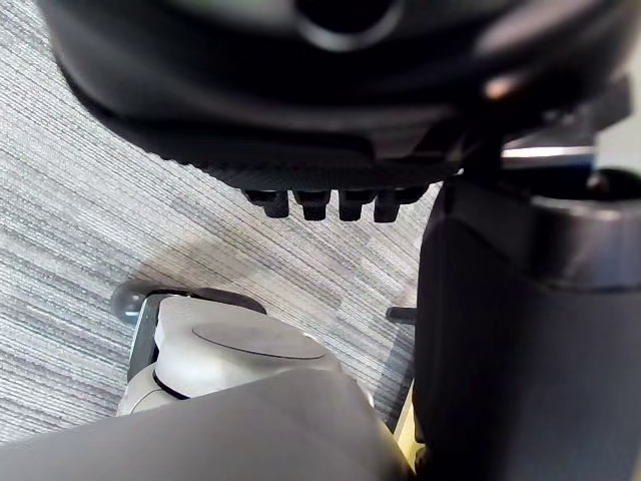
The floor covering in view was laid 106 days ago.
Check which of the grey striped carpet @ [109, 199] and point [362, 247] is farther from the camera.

point [362, 247]

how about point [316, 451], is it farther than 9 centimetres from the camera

no

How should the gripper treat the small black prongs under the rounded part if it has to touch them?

Gently, without bending them

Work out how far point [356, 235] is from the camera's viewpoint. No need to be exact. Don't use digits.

fifty-two centimetres

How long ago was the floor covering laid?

106 days ago

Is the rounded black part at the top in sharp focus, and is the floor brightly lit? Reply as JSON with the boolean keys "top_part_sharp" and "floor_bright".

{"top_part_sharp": false, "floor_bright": true}

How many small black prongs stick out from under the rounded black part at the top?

Four

